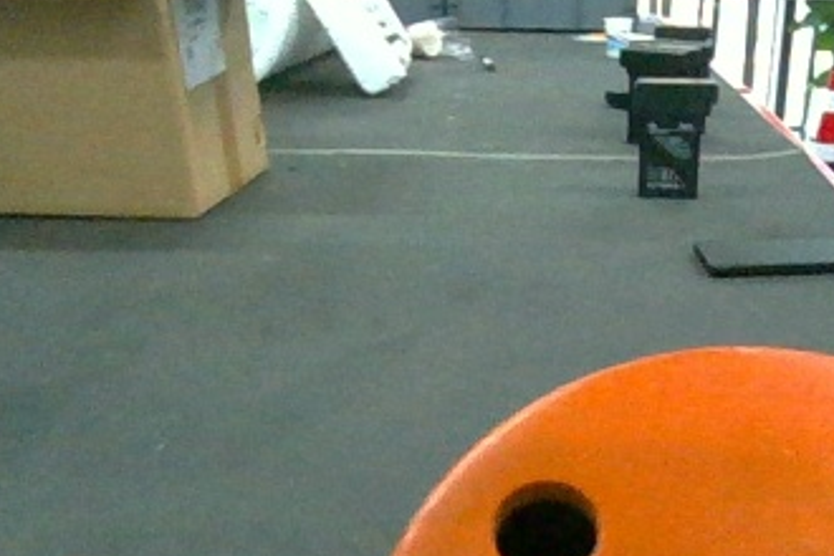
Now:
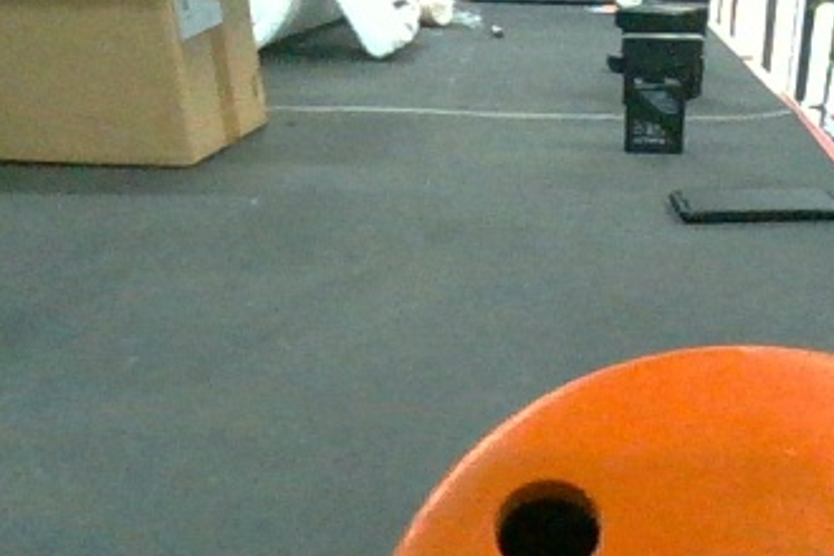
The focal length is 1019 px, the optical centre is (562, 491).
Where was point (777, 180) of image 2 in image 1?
[798, 228]
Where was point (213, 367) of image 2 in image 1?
[245, 449]
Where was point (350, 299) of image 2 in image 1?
[378, 368]
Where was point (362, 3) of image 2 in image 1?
[356, 39]
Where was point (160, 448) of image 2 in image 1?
[201, 547]
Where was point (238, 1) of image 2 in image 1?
[241, 47]
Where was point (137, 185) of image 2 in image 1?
[143, 240]
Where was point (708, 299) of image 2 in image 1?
hidden
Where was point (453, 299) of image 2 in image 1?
[485, 366]
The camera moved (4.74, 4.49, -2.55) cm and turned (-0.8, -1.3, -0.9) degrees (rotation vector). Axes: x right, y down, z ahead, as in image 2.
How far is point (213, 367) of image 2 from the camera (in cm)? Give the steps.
Same point in image 1: (245, 449)
Lens distortion: small
With the camera's turn undone = (245, 449) rotated by (0.8, 1.3, 0.9) degrees = (271, 430)
Disparity in y = 430 − 367 = 63 px
Pixels from centre = 430 − 491 = -61 px
Depth = (focal length × move down − pixels from centre × move ahead) ÷ disparity = (1019 × 4.49 − (-61) × (-2.55)) ÷ 63 = (4575.31 − 155.55) ÷ 63 = 4419.76 ÷ 63 = 70.2 cm
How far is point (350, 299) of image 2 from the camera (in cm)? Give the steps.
Same point in image 1: (378, 368)
Lens distortion: small
With the camera's turn undone = (378, 368) rotated by (0.8, 1.3, 0.9) degrees = (404, 351)
Disparity in x = 404 − 350 = 54 px
Pixels from centre = 404 − 562 = -158 px
Depth = (focal length × move right − pixels from centre × move ahead) ÷ disparity = (1019 × 4.74 − (-158) × (-2.55)) ÷ 54 = (4830.06 − 402.9) ÷ 54 = 4427.16 ÷ 54 = 82.0 cm
